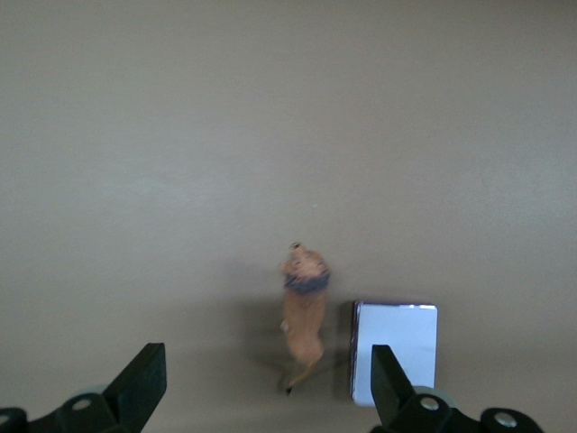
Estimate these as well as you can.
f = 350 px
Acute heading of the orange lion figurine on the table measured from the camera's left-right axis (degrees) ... 89 degrees
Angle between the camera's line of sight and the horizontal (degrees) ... 83 degrees
